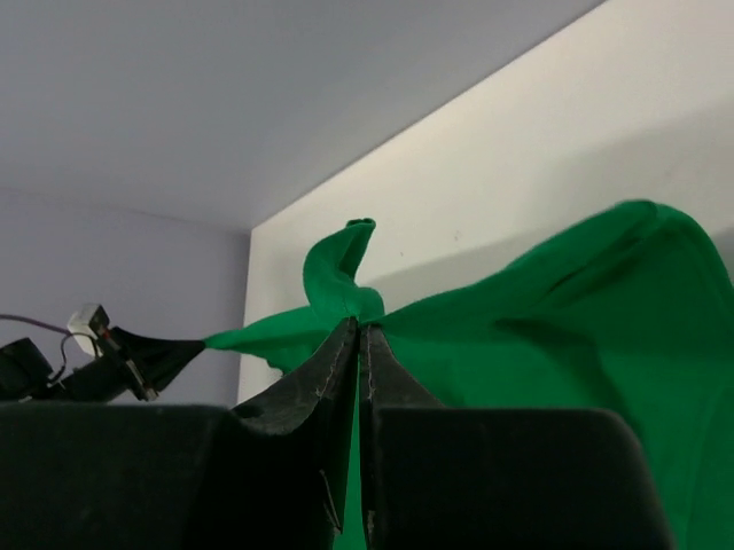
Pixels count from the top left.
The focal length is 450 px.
Query: Tell which is farther away: the point at (656, 309) or the point at (266, 104).
Result: The point at (266, 104)
Query: Quick check: how far is the point at (312, 45) from the point at (122, 418)?
Result: Approximately 387mm
Query: Looking at this photo, what's the depth of the point at (343, 94)?
Result: Approximately 436mm
